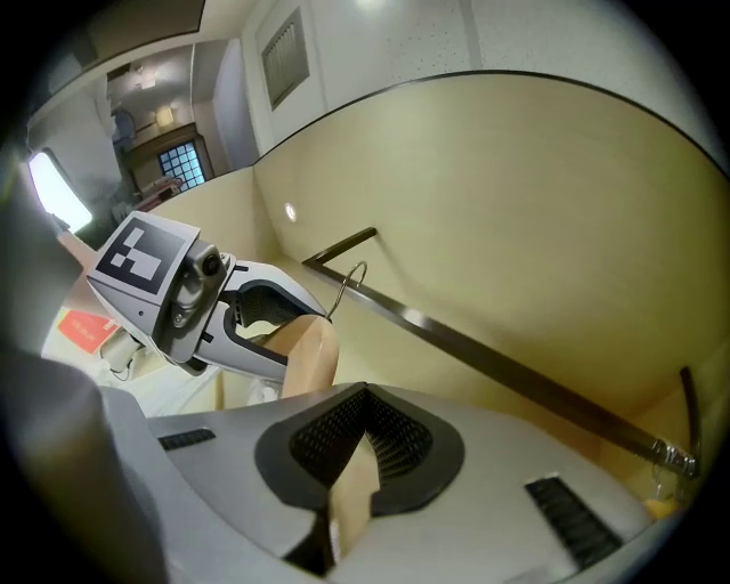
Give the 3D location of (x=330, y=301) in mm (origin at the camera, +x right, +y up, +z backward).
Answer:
(-140, -31, -644)

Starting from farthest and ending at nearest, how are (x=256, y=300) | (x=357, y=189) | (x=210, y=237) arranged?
1. (x=210, y=237)
2. (x=357, y=189)
3. (x=256, y=300)

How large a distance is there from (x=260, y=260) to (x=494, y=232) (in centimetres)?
115.4

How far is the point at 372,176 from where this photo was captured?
323 millimetres

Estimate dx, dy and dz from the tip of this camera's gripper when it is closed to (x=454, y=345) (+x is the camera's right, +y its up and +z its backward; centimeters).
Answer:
(9.2, 0.3, -4.7)

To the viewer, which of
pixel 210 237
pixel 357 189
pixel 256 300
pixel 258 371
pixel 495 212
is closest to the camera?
pixel 258 371

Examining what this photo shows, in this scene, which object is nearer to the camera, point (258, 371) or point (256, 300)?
point (258, 371)

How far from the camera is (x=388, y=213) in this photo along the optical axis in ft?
1.17

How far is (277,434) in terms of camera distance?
49 mm

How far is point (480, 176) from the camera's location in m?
0.19

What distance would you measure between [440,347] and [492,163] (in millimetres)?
253

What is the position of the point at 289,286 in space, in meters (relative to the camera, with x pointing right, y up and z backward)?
(-0.080, 0.007, -0.167)

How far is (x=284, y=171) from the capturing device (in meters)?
0.54

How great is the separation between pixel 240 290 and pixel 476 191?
0.33m

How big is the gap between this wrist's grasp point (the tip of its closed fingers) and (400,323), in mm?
96

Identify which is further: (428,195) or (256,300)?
(428,195)

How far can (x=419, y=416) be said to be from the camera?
66mm

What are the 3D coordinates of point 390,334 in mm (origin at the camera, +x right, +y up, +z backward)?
(70, -122, -501)

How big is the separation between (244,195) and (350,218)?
78.7cm

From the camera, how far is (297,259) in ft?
3.07

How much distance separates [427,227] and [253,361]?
334 mm

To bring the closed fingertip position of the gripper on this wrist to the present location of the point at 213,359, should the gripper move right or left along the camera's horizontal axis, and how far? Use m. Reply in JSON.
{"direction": "left", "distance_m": 0.112}

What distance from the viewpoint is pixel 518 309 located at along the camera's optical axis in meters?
0.25

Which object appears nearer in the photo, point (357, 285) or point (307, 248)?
point (357, 285)

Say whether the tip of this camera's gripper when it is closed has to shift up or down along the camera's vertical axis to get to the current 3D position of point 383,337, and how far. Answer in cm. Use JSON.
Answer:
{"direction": "down", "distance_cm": 7.5}

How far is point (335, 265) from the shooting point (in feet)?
2.13

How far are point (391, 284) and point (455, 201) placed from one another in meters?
0.28
